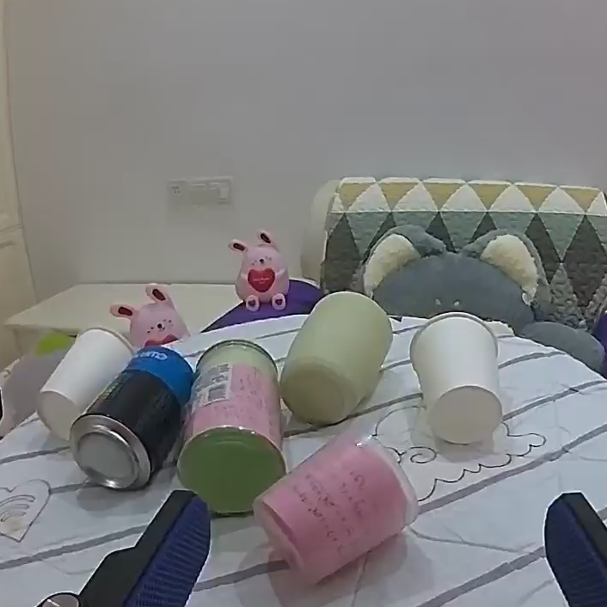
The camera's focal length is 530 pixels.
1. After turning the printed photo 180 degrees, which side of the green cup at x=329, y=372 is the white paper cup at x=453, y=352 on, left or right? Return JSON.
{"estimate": "left"}
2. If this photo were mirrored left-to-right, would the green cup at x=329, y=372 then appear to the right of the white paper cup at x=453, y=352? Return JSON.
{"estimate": "yes"}
